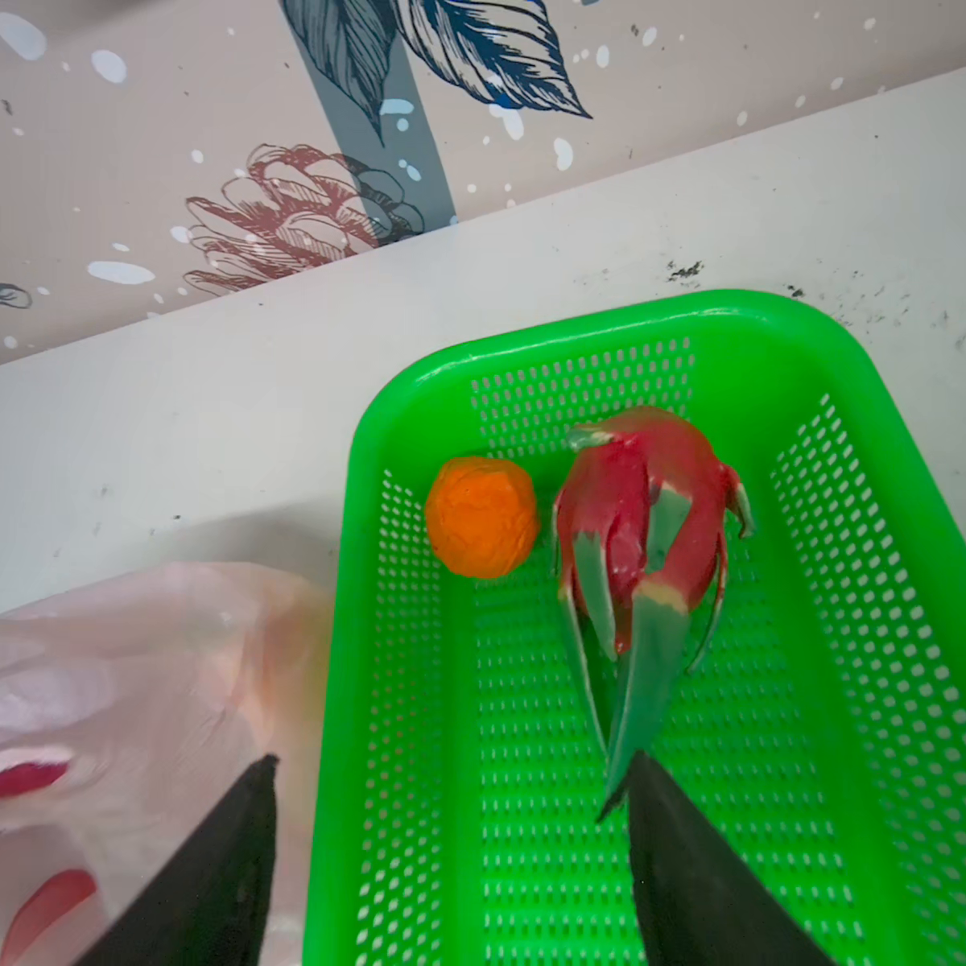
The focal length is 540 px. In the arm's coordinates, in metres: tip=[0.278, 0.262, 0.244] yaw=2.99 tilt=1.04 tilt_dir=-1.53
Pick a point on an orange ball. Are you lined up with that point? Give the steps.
Orange ball: at (480, 508)
Going straight down, the gripper lands at: (588, 811)
Gap right in the picture ~ -0.034 m
Gap up in the picture ~ 0.138 m
Picture right, in the arm's axes = (cos(yaw), sin(yaw)) = (cos(2.99), sin(2.99)) = (-0.989, 0.151)
Picture up, in the arm's axes = (-sin(yaw), cos(yaw)) = (-0.151, -0.989)
Move = gap right * picture right + gap up * picture up = -0.034 * (-0.989, 0.151) + 0.138 * (-0.151, -0.989) = (0.013, -0.142) m
Goal = tip + move = (0.278, 0.262) + (0.013, -0.142) = (0.291, 0.120) m
Length of the move = sqrt(0.013**2 + (-0.142)**2) = 0.143 m
Lined up (within 0.02 m)? 0.143 >= 0.02, so no
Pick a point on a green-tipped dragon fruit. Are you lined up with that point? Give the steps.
Green-tipped dragon fruit: at (646, 494)
Going straight down, the gripper lands at: (588, 811)
Gap right in the picture ~ 0.053 m
Gap up in the picture ~ 0.119 m
Picture right, in the arm's axes = (cos(yaw), sin(yaw)) = (cos(2.99), sin(2.99)) = (-0.989, 0.151)
Picture up, in the arm's axes = (-sin(yaw), cos(yaw)) = (-0.151, -0.989)
Move = gap right * picture right + gap up * picture up = 0.053 * (-0.989, 0.151) + 0.119 * (-0.151, -0.989) = (-0.070, -0.110) m
Goal = tip + move = (0.278, 0.262) + (-0.070, -0.110) = (0.208, 0.152) m
Length of the move = sqrt((-0.070)**2 + (-0.110)**2) = 0.130 m
Lined up (within 0.02 m)? 0.130 >= 0.02, so no
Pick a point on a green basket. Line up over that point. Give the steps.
Green basket: at (861, 739)
Going straight down, the gripper lands at: (588, 811)
Gap right in the picture ~ 0.130 m
Gap up in the picture ~ 0.025 m
Picture right, in the arm's axes = (cos(yaw), sin(yaw)) = (cos(2.99), sin(2.99)) = (-0.989, 0.151)
Picture up, in the arm's axes = (-sin(yaw), cos(yaw)) = (-0.151, -0.989)
Move = gap right * picture right + gap up * picture up = 0.130 * (-0.989, 0.151) + 0.025 * (-0.151, -0.989) = (-0.132, -0.005) m
Goal = tip + move = (0.278, 0.262) + (-0.132, -0.005) = (0.146, 0.257) m
Length of the move = sqrt((-0.132)**2 + (-0.005)**2) = 0.132 m
Lined up already (within 0.02 m)? 0.132 >= 0.02, so no
